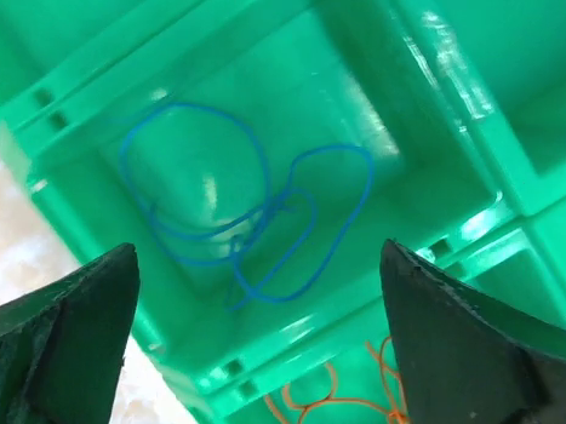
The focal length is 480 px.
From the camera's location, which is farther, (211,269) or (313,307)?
(211,269)

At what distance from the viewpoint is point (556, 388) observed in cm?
6.4

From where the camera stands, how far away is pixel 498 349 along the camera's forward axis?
7.9 cm

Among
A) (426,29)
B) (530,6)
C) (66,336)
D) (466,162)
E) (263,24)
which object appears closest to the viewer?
(66,336)

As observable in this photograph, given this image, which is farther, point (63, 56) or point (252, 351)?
point (63, 56)

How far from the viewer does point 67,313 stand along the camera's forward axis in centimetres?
9.5

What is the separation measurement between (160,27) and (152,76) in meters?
0.02

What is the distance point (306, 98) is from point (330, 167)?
0.04m

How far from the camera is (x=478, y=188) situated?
0.17 m

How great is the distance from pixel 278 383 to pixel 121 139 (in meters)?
0.14

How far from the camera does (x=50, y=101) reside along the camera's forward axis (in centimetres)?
16.4

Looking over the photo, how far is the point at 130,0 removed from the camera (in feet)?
0.74

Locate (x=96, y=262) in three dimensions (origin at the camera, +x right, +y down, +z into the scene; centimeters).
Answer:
(-4.8, 1.3, 12.0)

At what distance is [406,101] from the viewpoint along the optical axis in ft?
0.64

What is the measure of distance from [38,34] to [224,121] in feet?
0.34

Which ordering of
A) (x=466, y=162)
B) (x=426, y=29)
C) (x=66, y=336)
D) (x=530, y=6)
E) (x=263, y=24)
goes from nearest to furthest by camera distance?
(x=66, y=336)
(x=426, y=29)
(x=466, y=162)
(x=263, y=24)
(x=530, y=6)

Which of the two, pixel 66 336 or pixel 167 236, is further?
pixel 167 236

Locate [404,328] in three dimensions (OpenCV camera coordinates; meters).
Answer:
(0.032, 0.031, 0.130)

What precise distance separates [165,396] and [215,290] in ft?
0.24

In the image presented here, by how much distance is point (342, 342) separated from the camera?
0.18 metres

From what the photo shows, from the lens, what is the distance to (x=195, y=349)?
0.676 feet

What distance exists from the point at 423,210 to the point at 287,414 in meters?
0.14

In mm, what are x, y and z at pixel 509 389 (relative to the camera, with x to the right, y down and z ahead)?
(35, 28, 76)
